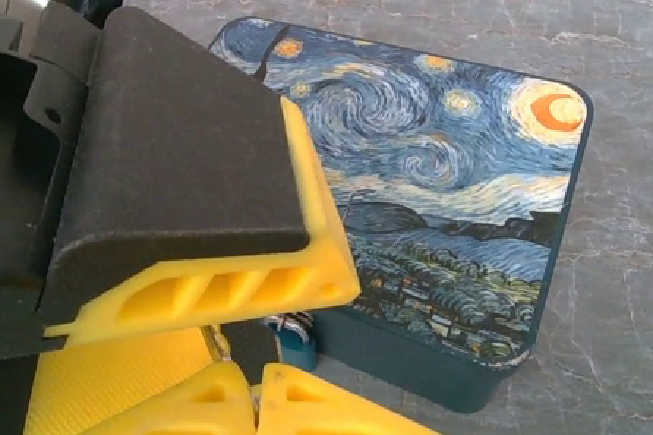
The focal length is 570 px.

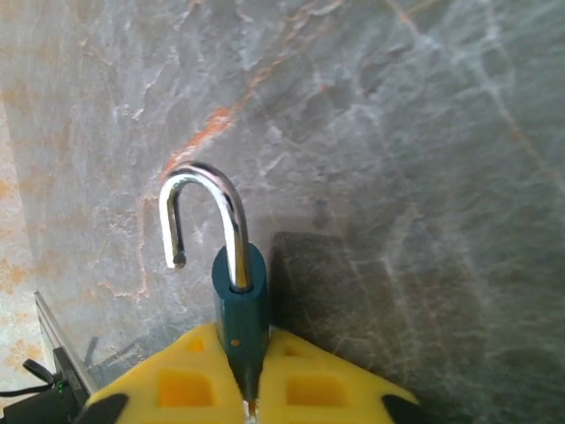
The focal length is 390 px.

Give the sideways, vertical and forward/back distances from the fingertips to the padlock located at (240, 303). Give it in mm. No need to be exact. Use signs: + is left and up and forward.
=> [+3, +23, -10]
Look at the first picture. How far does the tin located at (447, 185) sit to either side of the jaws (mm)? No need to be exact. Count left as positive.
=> -71
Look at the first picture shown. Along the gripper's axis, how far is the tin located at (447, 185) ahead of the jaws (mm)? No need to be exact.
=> 128
